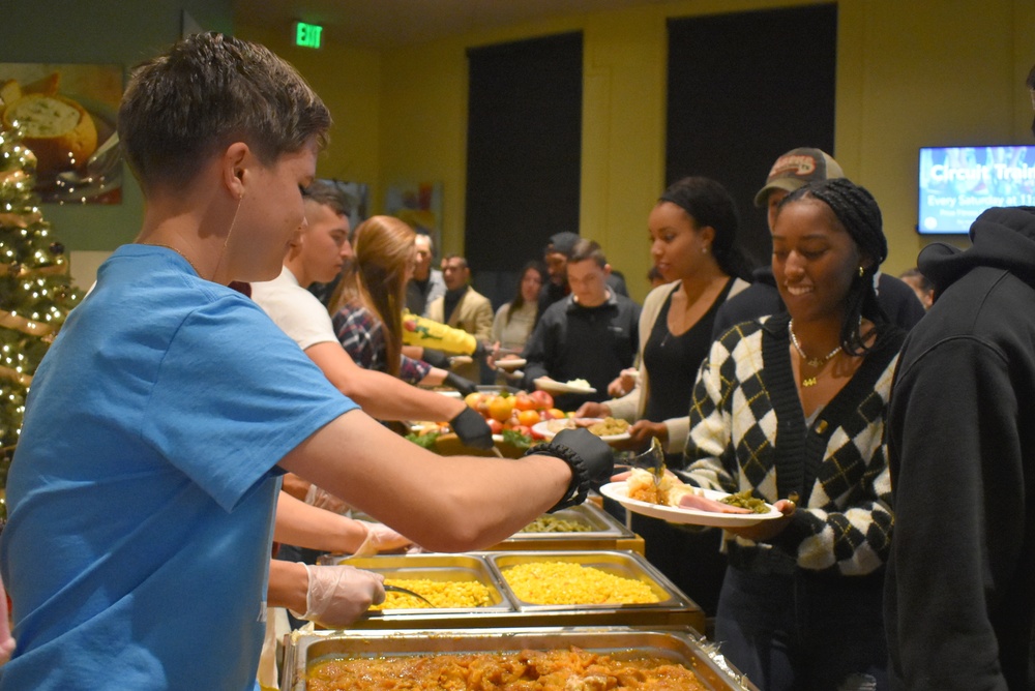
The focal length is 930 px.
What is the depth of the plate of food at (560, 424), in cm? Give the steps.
Endpoints: (531, 429), (629, 429)
True span ≈ 34.1 cm
Span in pixels = 629 − 531 = 98 px
Distance from the camera = focal length × true span ÷ span in pixels = 930 × 34.1 ÷ 98 = 323.6 cm
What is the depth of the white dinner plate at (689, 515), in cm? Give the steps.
Endpoints: (603, 496), (779, 513)
True span ≈ 31.9 cm
Span in pixels = √((779 − 603)² + (513 − 496)²) = 177 px
Distance from the camera = focal length × true span ÷ span in pixels = 930 × 31.9 ÷ 177 = 167.6 cm
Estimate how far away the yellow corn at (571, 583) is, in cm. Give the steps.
Endpoints: (508, 585), (650, 585)
True span ≈ 32.1 cm
Span in pixels = 650 − 508 = 142 px
Distance from the camera = focal length × true span ÷ span in pixels = 930 × 32.1 ÷ 142 = 210.2 cm
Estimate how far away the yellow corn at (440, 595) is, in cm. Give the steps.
Endpoints: (386, 595), (491, 595)
True span ≈ 23.5 cm
Span in pixels = 491 − 386 = 105 px
Distance from the camera = focal length × true span ÷ span in pixels = 930 × 23.5 ÷ 105 = 208.1 cm
